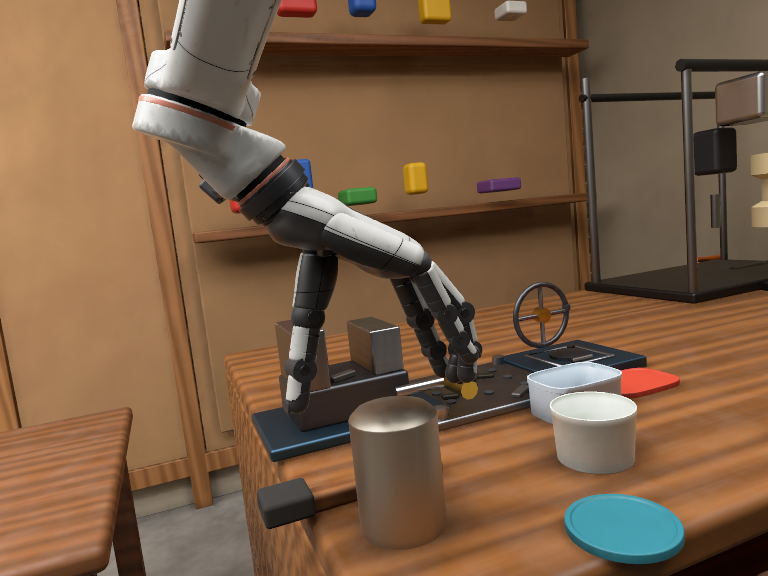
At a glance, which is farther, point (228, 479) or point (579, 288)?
point (579, 288)

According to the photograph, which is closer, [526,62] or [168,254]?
[168,254]

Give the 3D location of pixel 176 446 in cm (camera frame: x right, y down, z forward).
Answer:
(-81.2, 62.0, 216.6)

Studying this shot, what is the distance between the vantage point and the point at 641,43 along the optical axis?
241.9 cm

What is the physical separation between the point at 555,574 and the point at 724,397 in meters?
0.51

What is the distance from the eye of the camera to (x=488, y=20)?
2464 millimetres

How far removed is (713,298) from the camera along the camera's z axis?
1500 mm

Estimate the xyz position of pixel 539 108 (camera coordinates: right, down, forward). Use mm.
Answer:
(730, -843, 2601)

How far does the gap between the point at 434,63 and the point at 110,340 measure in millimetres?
1724

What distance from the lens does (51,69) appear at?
1.91 m

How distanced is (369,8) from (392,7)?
0.33m

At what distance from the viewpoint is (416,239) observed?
7.942 ft

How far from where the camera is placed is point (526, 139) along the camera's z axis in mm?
2588

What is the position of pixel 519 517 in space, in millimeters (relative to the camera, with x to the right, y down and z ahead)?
(138, 234, 565)

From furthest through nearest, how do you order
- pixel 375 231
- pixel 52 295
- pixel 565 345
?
pixel 52 295, pixel 565 345, pixel 375 231

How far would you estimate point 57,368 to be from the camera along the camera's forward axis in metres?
1.99

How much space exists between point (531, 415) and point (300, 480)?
37.5 cm

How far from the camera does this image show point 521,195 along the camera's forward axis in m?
2.60

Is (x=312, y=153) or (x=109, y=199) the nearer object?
(x=109, y=199)

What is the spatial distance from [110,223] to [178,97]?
1816mm

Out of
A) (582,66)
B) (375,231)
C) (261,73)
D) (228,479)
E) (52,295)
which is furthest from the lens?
(582,66)

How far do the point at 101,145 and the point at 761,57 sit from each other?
93.40 inches

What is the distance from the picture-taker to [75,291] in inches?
78.46
